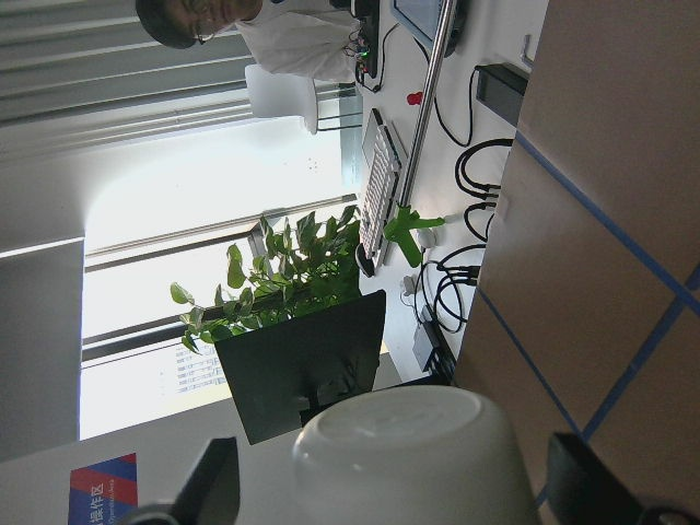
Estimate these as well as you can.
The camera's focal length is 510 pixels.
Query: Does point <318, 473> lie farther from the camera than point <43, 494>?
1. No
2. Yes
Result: 1. No
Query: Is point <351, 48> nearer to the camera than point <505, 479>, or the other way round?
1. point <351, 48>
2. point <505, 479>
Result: 2. point <505, 479>
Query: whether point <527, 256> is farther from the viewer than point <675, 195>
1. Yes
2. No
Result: 1. Yes
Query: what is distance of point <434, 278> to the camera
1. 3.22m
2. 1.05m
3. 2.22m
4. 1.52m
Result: 2. 1.05m
